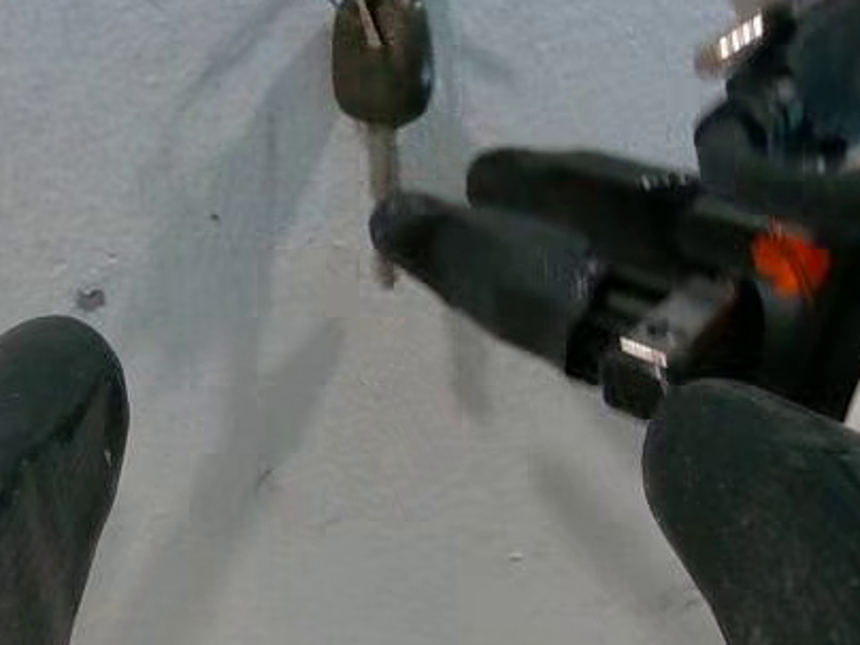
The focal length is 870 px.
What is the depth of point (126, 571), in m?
0.295
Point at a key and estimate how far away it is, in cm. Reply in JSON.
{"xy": [379, 47], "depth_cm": 22.6}
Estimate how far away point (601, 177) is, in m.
0.194
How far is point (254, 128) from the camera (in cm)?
24.3
